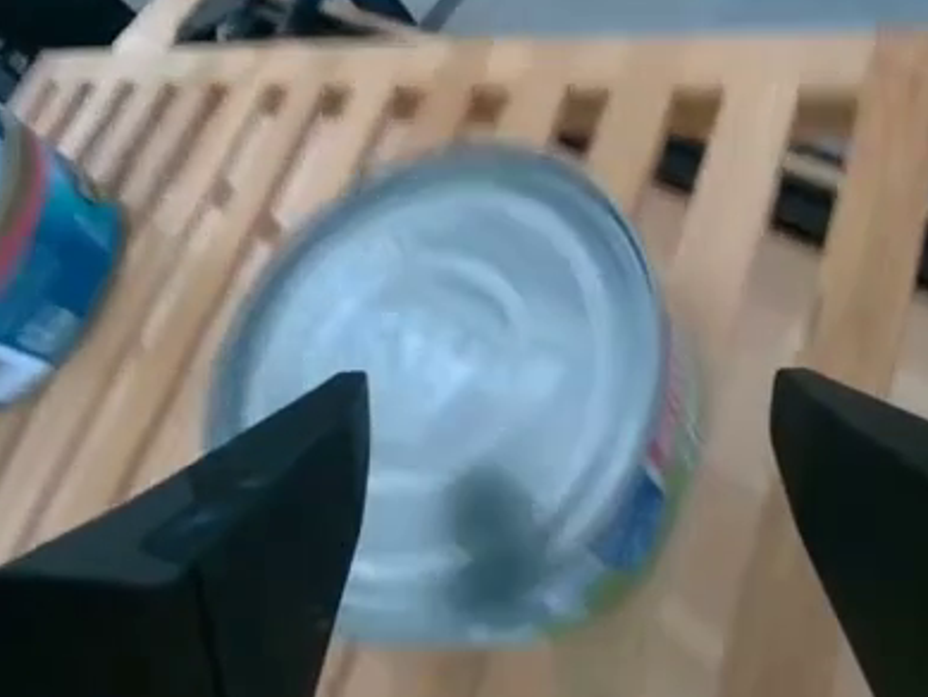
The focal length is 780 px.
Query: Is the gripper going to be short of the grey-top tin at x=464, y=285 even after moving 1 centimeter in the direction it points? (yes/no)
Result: Yes.
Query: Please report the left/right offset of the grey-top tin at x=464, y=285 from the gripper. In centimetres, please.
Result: Left by 1.5 centimeters.
